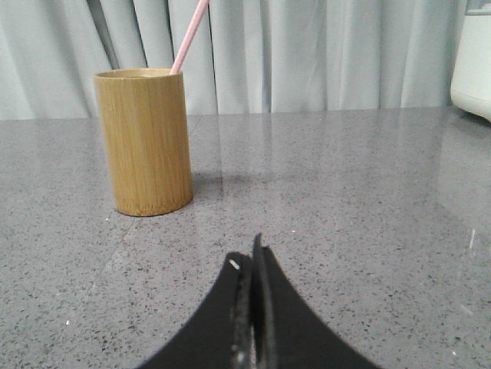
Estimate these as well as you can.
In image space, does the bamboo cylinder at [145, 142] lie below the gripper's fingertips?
No

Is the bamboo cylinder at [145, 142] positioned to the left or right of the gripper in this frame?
Left

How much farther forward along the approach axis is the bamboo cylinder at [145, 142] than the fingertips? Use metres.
0.230 meters

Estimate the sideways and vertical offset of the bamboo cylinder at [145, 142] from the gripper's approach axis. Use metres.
Left 0.093 meters, down 0.021 meters

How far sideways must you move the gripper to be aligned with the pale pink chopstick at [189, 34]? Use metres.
Left 0.054 meters

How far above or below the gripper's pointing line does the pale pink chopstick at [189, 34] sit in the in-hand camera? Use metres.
Up 0.069 meters

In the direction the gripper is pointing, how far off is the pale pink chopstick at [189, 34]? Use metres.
0.266 meters

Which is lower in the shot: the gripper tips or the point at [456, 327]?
The point at [456, 327]

